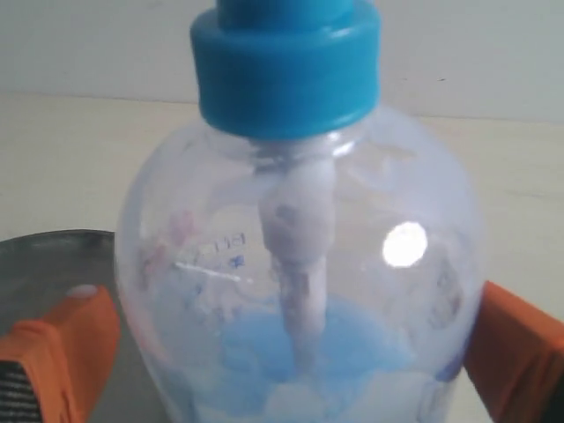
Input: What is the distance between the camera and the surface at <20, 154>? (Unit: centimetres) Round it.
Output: About 50 centimetres.
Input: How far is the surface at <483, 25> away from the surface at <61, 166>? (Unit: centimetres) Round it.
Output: About 46 centimetres.
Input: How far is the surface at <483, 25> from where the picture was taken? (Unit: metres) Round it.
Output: About 0.43 metres.
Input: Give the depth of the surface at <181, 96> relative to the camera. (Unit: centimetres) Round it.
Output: About 59 centimetres.
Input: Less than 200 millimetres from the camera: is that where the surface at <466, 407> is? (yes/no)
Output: Yes.
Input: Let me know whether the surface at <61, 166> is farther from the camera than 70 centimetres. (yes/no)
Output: No.
